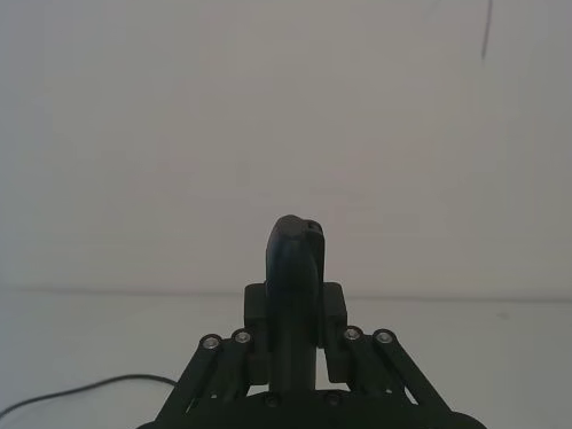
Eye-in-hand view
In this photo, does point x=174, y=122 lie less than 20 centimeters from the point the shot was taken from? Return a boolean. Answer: false
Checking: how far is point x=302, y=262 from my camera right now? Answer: The camera is 15.0 centimeters from point x=302, y=262.
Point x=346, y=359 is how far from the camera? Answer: 14.5 centimeters from the camera.
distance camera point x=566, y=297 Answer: The depth is 54.4 centimeters.
